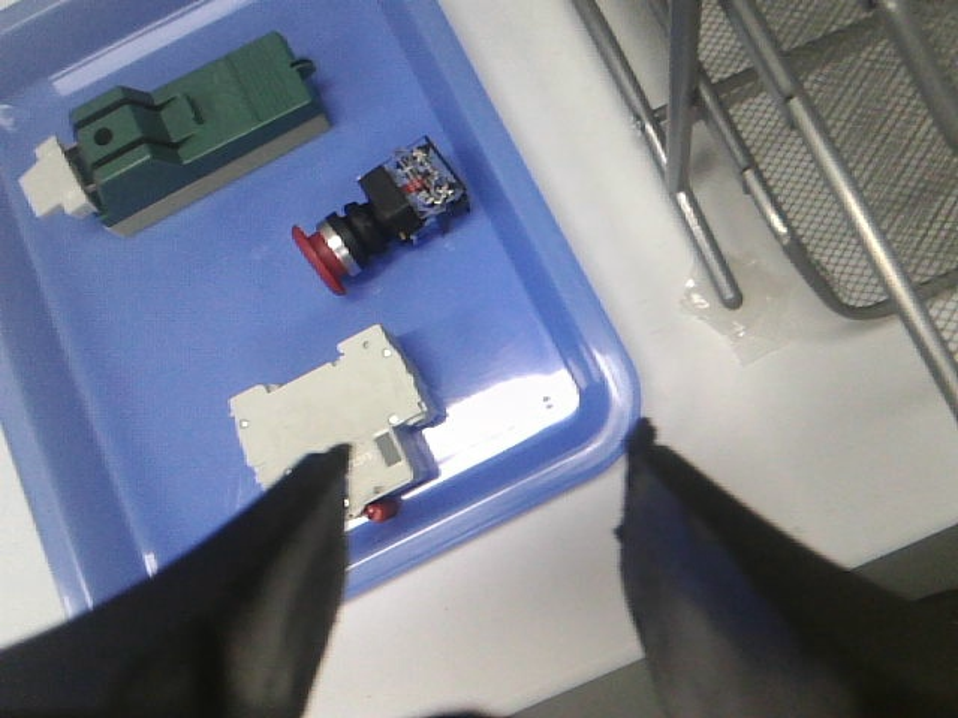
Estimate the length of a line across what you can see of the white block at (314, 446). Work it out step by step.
Physical span ≈ 7.9 cm
Edges: (256, 477), (423, 391)
Span in the image = √((423 − 256)² + (477 − 391)²) = 188 px
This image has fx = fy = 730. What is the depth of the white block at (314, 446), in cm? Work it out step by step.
Distance from the camera = focal length × physical span / span in the image = 730 × 7.9 / 188 = 30.7 cm
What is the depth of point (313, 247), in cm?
32.5
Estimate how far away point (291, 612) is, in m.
0.091
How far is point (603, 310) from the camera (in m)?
0.309
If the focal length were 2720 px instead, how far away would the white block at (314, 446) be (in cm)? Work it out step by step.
Distance from the camera = focal length × physical span / span in the image = 2720 × 7.9 / 188 = 114.3 cm
